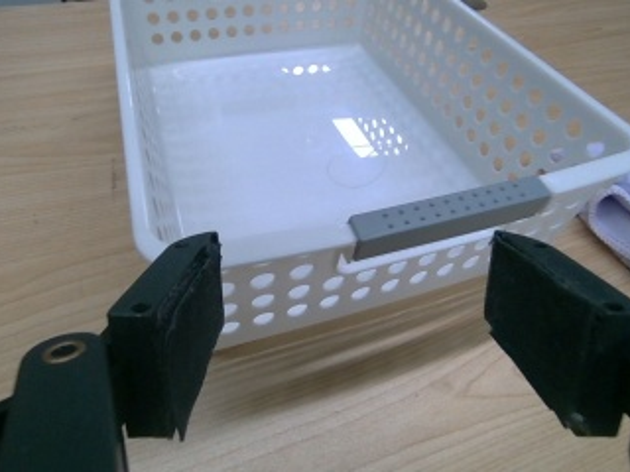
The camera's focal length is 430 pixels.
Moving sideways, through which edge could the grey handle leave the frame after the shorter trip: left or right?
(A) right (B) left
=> A
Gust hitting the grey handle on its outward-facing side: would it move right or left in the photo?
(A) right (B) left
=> B
